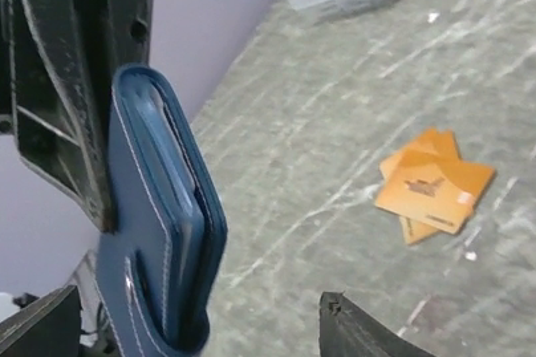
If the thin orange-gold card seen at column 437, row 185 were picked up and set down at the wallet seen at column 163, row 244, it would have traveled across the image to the left.
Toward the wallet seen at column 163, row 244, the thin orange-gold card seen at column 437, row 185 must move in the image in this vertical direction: down.
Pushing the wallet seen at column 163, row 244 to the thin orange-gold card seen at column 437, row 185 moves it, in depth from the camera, farther
